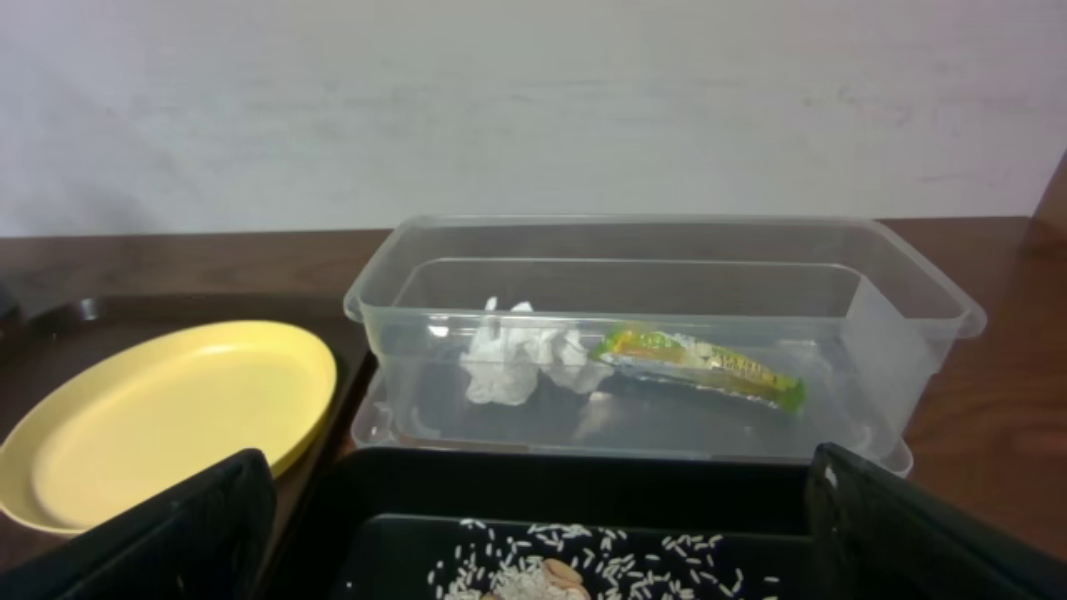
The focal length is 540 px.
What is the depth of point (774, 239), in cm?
36.2
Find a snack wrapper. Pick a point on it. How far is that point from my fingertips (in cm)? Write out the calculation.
Where the fingertips would meet: pixel (527, 496), depth ≈ 9.5 cm
Snack wrapper: pixel (651, 355), depth ≈ 28.2 cm
Ahead = object depth - fingertip depth = 28.2 - 9.5 = 18.7 cm
Right of the fingertips ≈ 6.4 cm
Down from the fingertips ≈ -0.4 cm
Total distance = sqrt(ahead^2 + right^2 + down^2) = sqrt(18.7^2 + 6.4^2 + (-0.4)^2) = 19.8 cm
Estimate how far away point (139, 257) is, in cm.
57.6
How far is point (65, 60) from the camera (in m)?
0.54
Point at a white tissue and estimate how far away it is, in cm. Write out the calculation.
Location: (512, 350)
Edge pixels: (460, 358), (610, 366)
Apparent span = sqrt((610 - 460)^2 + (366 - 358)^2) = 150 px
Physical span ≈ 8.0 cm
Distance = focal length * physical span / apparent span = 540 * 8.0 / 150 = 28.8 cm
